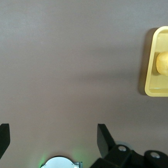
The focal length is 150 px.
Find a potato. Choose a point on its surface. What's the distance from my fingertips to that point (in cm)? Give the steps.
Where the fingertips would meet: pixel (53, 133), depth ~ 16.4 cm
Potato: pixel (165, 63), depth ~ 51.7 cm
Forward = object depth - fingertip depth = 51.7 - 16.4 = 35.3 cm
Right of the fingertips ~ 37.0 cm
Down from the fingertips ~ -11.0 cm
Total distance = sqrt(forward**2 + right**2 + down**2) = sqrt(35.3**2 + 37.0**2 + (-11.0)**2) = 52.3 cm
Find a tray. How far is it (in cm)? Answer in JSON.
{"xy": [153, 60], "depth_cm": 55.7}
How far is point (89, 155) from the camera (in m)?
0.687
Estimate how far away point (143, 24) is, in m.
0.527
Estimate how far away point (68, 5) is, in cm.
51.8
